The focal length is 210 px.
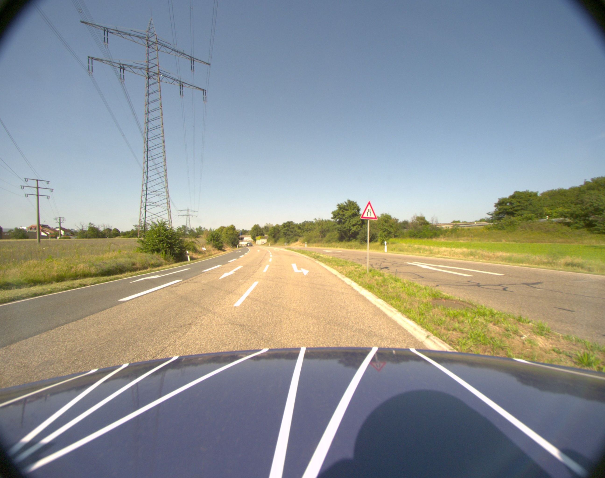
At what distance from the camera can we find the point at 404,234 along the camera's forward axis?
64.6 meters

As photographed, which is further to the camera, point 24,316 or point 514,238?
point 514,238

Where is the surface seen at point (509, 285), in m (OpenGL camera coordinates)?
(6.73, -1.45, -6.95)

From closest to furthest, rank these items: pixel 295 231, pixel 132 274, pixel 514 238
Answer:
pixel 132 274
pixel 514 238
pixel 295 231

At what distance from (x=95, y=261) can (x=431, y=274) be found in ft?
64.0

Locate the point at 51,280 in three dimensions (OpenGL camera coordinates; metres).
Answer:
(-11.16, -1.71, -9.39)

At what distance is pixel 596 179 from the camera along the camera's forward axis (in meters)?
53.6

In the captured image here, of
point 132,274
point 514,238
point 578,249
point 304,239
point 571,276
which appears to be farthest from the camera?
point 304,239

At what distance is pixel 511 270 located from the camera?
380 inches

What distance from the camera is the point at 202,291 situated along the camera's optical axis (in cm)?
742

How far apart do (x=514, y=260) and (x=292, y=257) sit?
16.4 metres

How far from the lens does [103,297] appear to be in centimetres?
709

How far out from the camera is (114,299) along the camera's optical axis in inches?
269

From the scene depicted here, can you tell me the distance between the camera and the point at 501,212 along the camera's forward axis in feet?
240

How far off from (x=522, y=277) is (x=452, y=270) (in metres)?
2.48

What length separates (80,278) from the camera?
10.8m

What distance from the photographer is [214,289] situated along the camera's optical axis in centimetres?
781

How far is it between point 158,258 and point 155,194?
42.7 metres

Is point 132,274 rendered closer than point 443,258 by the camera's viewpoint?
Yes

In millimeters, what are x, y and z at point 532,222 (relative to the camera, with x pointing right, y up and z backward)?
(45745, 3801, -42409)

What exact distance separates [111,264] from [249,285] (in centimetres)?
1109

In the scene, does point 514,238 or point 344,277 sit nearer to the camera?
point 344,277

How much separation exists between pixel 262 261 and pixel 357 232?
24.0m
